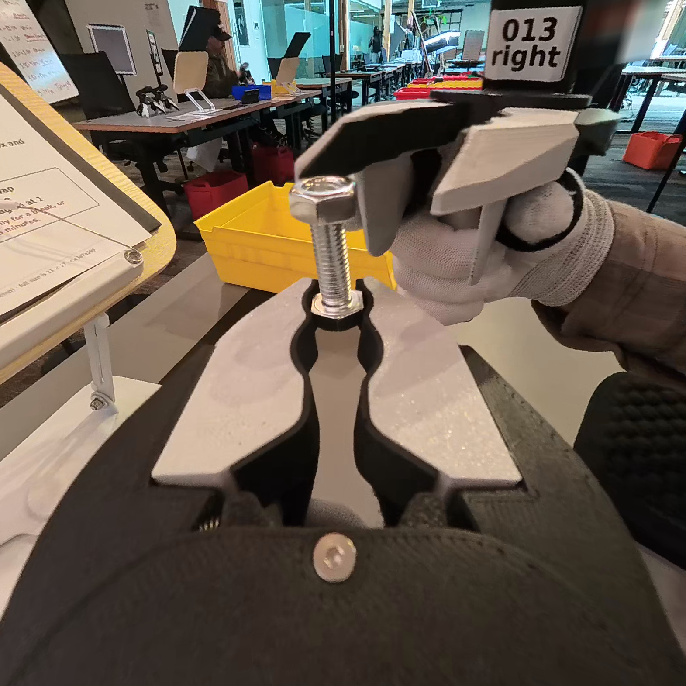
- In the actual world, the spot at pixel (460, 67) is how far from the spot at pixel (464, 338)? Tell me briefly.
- About 495.8 cm.
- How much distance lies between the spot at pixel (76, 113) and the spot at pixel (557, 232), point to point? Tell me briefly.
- Just about 556.0 cm.
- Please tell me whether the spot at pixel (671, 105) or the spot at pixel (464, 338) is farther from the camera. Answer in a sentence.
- The spot at pixel (671, 105) is further away.
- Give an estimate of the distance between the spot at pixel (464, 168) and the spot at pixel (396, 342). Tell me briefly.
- Close to 4.6 cm.
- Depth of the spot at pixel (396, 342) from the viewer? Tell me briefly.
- Around 9.5 cm.
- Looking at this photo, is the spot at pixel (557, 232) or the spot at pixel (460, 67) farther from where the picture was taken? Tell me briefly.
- the spot at pixel (460, 67)
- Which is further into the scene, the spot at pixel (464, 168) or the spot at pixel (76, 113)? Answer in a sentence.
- It's the spot at pixel (76, 113).
